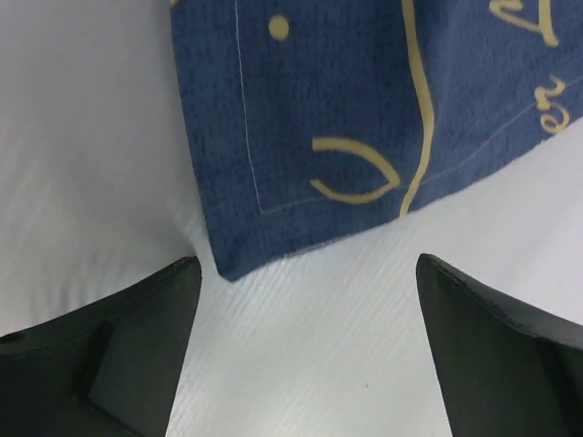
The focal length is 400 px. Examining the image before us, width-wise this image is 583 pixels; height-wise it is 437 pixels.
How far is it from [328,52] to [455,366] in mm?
102

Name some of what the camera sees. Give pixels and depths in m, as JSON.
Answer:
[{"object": "dark blue placemat", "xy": [329, 103], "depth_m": 0.132}]

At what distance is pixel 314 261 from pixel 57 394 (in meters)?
0.11

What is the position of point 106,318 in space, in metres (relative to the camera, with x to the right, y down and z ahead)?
(-0.041, 0.022, 0.088)

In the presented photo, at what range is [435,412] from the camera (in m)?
0.24

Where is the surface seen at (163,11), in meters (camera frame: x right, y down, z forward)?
(-0.037, -0.060, 0.114)

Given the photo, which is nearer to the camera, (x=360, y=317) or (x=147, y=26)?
(x=147, y=26)

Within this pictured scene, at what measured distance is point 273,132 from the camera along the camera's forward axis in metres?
0.13

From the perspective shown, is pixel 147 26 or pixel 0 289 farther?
pixel 0 289

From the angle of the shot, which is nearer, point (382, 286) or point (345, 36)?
point (345, 36)

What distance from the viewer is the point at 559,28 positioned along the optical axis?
14.9 centimetres

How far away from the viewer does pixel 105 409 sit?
8.3 centimetres

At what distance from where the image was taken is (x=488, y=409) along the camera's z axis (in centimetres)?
8.8

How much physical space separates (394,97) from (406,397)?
0.583ft

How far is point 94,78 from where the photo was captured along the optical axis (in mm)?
117

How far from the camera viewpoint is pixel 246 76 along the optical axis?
0.12 m

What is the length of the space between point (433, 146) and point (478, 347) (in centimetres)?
7.2

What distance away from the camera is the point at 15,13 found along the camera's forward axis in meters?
0.11
